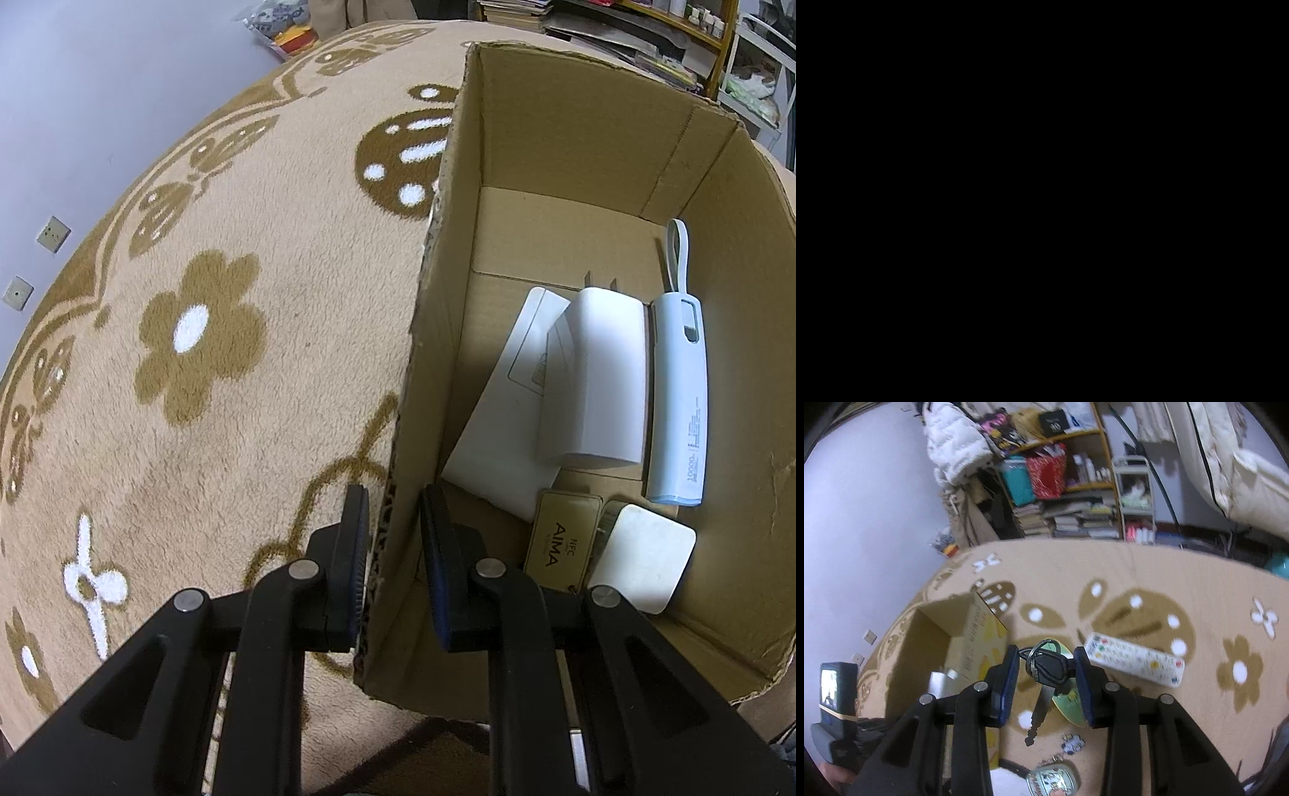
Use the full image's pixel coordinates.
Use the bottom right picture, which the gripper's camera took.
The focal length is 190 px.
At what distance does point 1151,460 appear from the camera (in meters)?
0.74

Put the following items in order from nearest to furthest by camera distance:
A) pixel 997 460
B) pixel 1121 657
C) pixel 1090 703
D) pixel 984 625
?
pixel 1090 703
pixel 1121 657
pixel 984 625
pixel 997 460

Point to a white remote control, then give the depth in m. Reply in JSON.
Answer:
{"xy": [1134, 659], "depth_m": 0.217}

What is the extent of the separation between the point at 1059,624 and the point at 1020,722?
6.62 inches

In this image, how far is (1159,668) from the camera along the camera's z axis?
196mm

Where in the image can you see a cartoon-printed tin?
(1053, 781)

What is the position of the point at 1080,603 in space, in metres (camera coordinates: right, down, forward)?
(0.062, 0.001, 0.324)

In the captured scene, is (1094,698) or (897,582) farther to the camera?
(897,582)

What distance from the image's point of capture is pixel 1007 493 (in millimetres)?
1032

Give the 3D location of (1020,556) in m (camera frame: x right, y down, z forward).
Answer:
(-0.070, -0.128, 0.498)

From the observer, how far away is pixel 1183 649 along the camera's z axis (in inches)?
8.19

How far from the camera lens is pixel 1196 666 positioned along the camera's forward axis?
0.601 feet

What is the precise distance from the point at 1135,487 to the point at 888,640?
130.0cm

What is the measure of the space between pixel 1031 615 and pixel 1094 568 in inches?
6.49

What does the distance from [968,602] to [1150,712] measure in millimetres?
268

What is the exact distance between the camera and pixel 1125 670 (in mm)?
213

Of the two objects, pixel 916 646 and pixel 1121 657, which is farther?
pixel 916 646

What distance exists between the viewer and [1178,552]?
342 mm

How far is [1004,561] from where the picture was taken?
1.649ft

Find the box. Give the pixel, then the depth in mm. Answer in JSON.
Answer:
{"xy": [974, 632], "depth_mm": 223}
